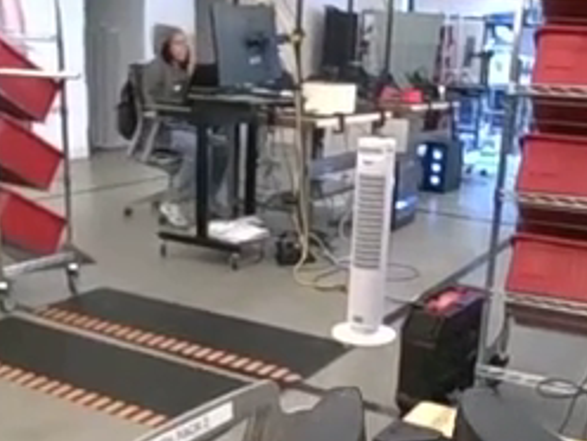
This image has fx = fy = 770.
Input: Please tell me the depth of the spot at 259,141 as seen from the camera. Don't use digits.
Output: Four hundred sixty-three centimetres
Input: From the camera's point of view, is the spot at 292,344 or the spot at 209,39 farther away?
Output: The spot at 209,39
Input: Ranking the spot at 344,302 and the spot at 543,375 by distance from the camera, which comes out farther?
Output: The spot at 344,302
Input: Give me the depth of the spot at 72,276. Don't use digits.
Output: Three hundred eighty-nine centimetres
